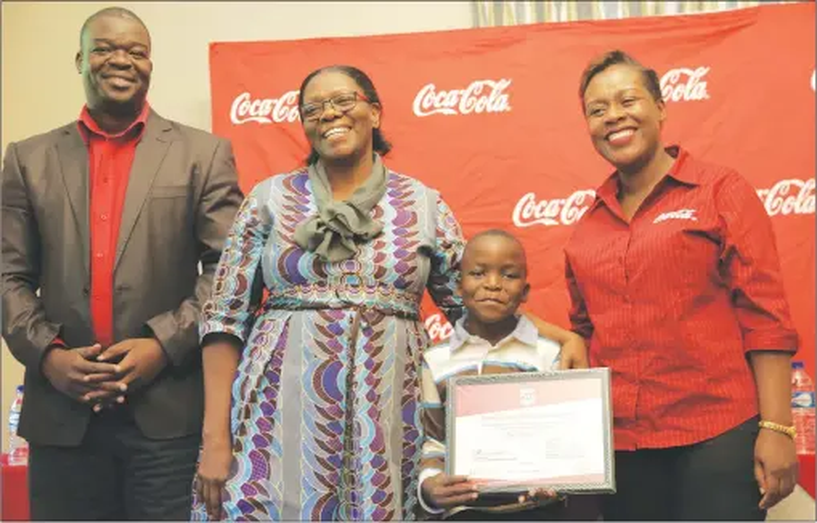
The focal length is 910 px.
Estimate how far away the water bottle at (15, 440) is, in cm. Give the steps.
Endpoints: (18, 385), (18, 465)
True size ~ 33.1 cm
Size in the image = 465 - 385 = 80 px
Depth = focal length * true size / size in the image = 910 * 33.1 / 80 = 376.5 cm
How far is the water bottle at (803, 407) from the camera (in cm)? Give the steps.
Endpoints: (802, 361), (805, 455)
True size ~ 36.1 cm
Size in the image = sqrt((805 - 802)**2 + (455 - 361)**2) = 94 px
Depth = focal length * true size / size in the image = 910 * 36.1 / 94 = 349.5 cm
